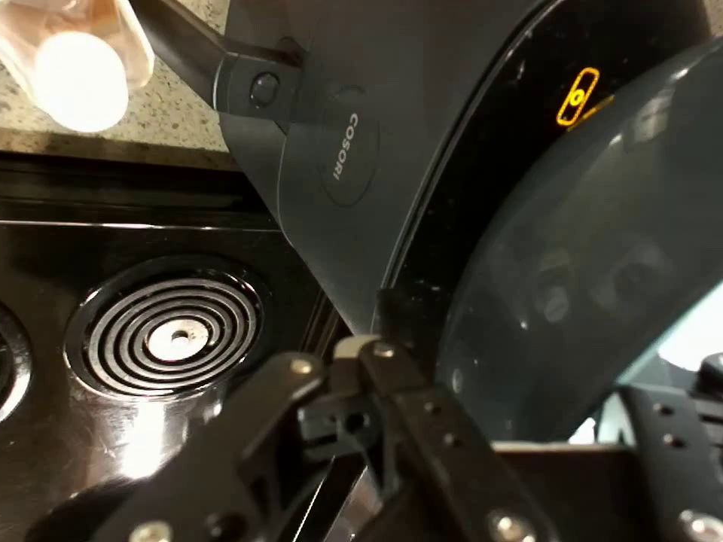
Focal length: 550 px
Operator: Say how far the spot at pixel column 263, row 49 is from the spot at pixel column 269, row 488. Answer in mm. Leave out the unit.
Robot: 255
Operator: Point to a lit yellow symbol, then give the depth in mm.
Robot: column 577, row 96, 208 millimeters
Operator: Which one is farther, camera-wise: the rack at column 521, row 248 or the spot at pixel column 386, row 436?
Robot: rack not visible
